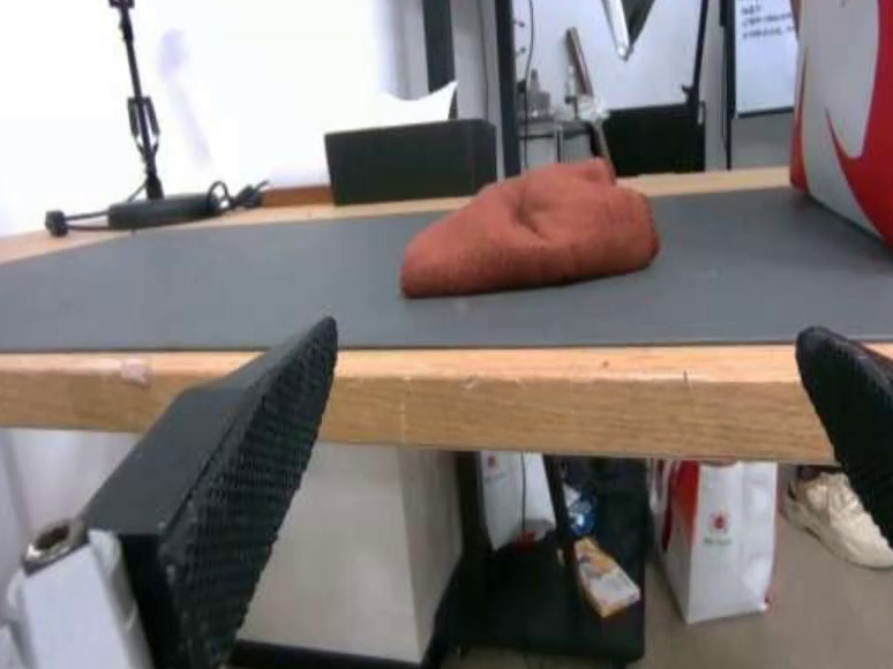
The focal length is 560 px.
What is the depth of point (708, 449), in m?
0.19
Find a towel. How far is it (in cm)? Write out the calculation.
Position in the image: (533, 231)
Endpoints: (516, 177), (534, 287)
Size in pixels = √((534 - 516)² + (287 - 177)²) = 111 px
True size ≈ 6.6 cm
Distance from the camera = focal length × true size / size in pixels = 560 × 6.6 / 111 = 33.3 cm
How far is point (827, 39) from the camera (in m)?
0.37
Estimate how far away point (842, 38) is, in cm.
34.8
